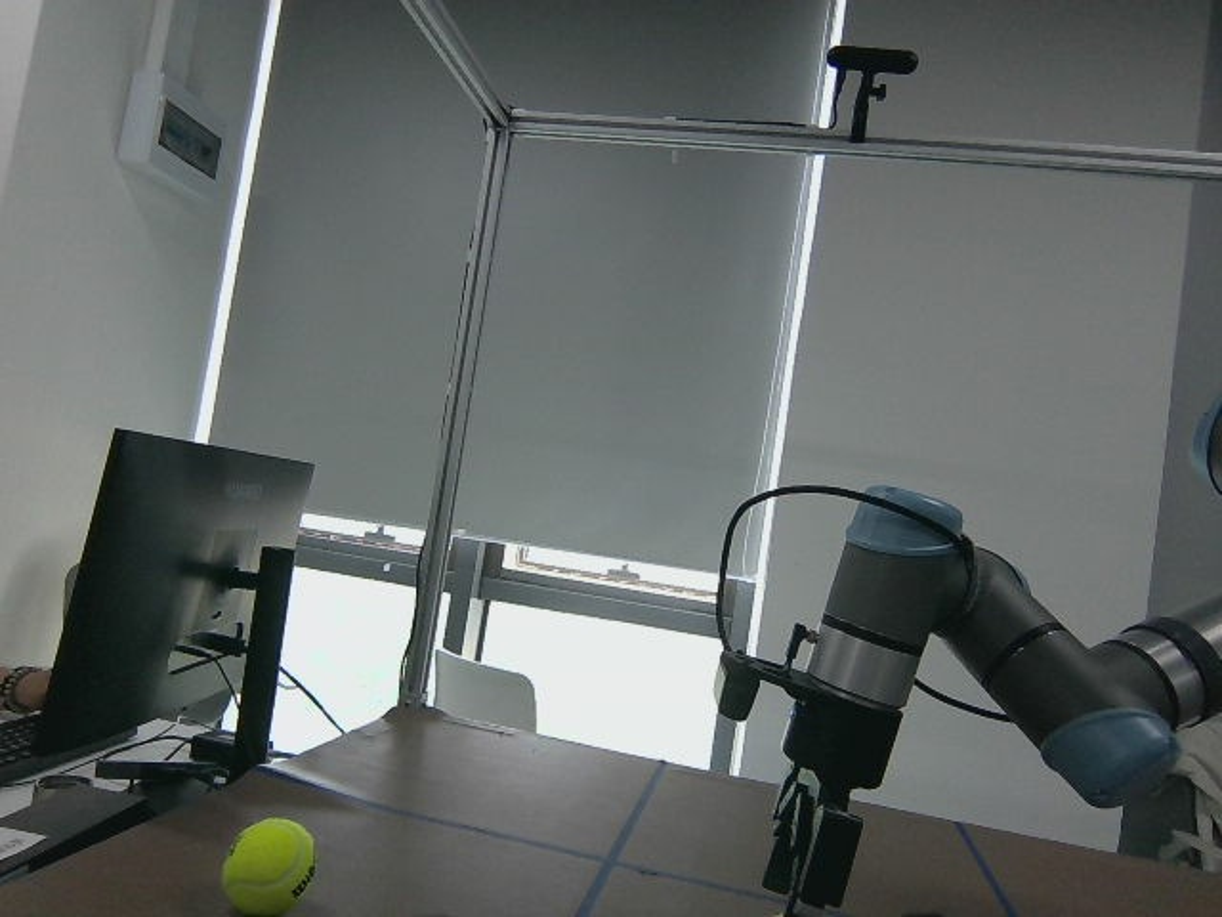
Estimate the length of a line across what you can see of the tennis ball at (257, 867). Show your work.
Actual size ≈ 6.5 cm
Endpoints: (222, 867), (314, 867)
Size in pixels = 314 - 222 = 92 px
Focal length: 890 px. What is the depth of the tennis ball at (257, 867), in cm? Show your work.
Distance = focal length · actual size / size in pixels = 890 · 6.5 / 92 = 62.9 cm
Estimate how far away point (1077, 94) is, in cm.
238.5
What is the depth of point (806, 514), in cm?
239.1
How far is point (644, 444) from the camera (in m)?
2.56
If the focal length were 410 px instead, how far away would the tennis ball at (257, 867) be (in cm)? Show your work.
Distance = focal length · actual size / size in pixels = 410 · 6.5 / 92 = 29.0 cm
